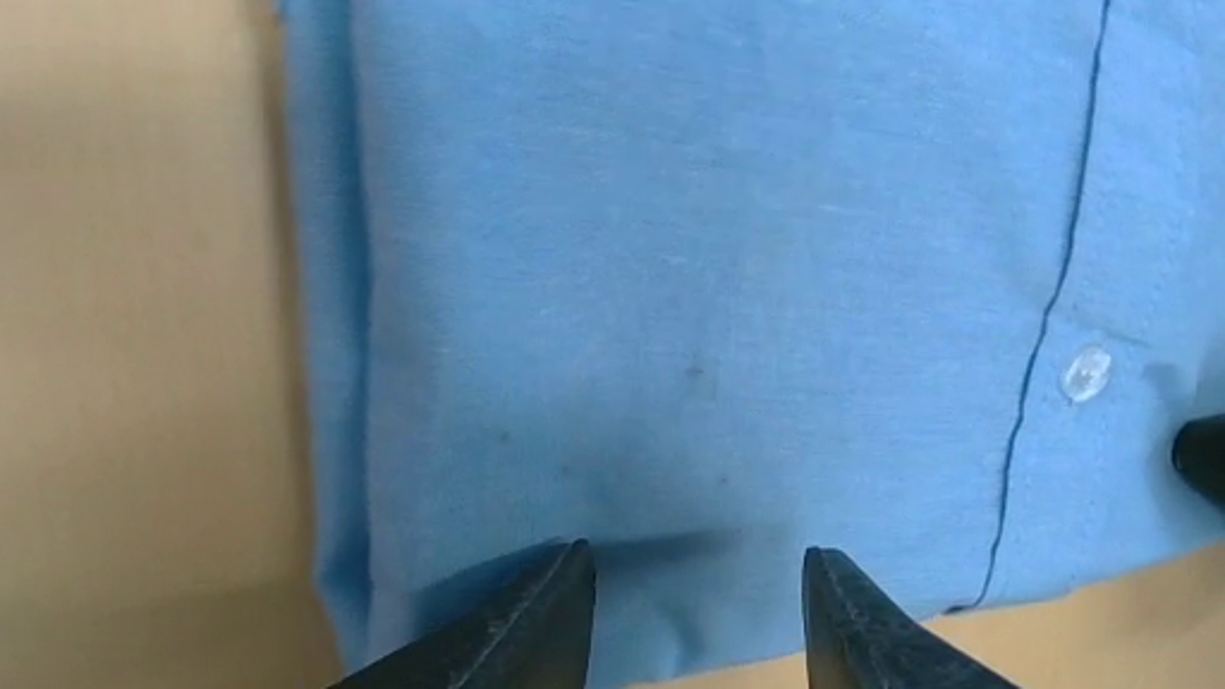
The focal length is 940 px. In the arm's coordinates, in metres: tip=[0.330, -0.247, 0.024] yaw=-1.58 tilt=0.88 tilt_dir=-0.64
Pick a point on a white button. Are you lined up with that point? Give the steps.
White button: pixel (1087, 376)
Where the gripper would land if lowered vertically: (654, 547)
Offset right in the picture ≈ 0.107 m
Offset up in the picture ≈ 0.022 m
Picture right, in the arm's axes = (cos(yaw), sin(yaw)) = (cos(-1.58), sin(-1.58)) = (-0.009, -1.000)
Picture up, in the arm's axes = (-sin(yaw), cos(yaw)) = (1.000, -0.009)
Move = offset right * picture right + offset up * picture up = 0.107 * (-0.009, -1.000) + 0.022 * (1.000, -0.009) = (0.021, -0.107) m
Target = tip + move = (0.330, -0.247) + (0.021, -0.107) = (0.351, -0.354) m
Distance to move = sqrt(0.021^2 + (-0.107)^2) = 0.109 m
Lined up (within 0.02 m)? 0.109 >= 0.02, so no
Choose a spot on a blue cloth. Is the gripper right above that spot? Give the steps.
Blue cloth: pixel (757, 216)
Where the gripper would land if lowered vertically: (654, 547)
Offset right in the picture ≈ 0.017 m
Offset up in the picture ≈ 0.054 m
Picture right, in the arm's axes = (cos(yaw), sin(yaw)) = (cos(-1.58), sin(-1.58)) = (-0.009, -1.000)
Picture up, in the arm's axes = (-sin(yaw), cos(yaw)) = (1.000, -0.009)
Move = offset right * picture right + offset up * picture up = 0.017 * (-0.009, -1.000) + 0.054 * (1.000, -0.009) = (0.054, -0.017) m
Target = tip + move = (0.330, -0.247) + (0.054, -0.017) = (0.384, -0.264) m
Distance to move = sqrt(0.054^2 + (-0.017)^2) = 0.057 m
Lined up (within 0.02 m)? 0.057 >= 0.02, so no
